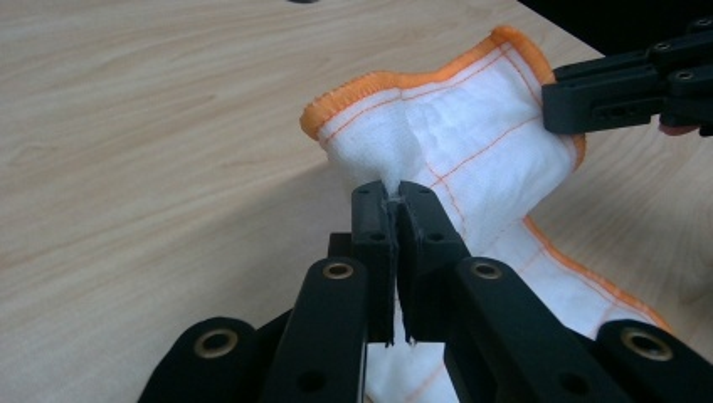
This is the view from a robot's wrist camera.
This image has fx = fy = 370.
Tell me the distance from the viewpoint to the spot at pixel 458,167.
A) 122 mm B) 63 mm C) 33 mm D) 234 mm

A)

When you look at this picture and think about how far things are from the camera, which would you say is nearer, the spot at pixel 670,138 or the spot at pixel 436,286?
A) the spot at pixel 436,286 B) the spot at pixel 670,138

A)

Which one is more distant from the lens: the spot at pixel 663,153 or the spot at pixel 84,157?
A) the spot at pixel 663,153 B) the spot at pixel 84,157

A)

Along the viewing direction, how far away is the spot at pixel 607,96?
A) 545 mm B) 140 mm C) 71 mm D) 276 mm

B)

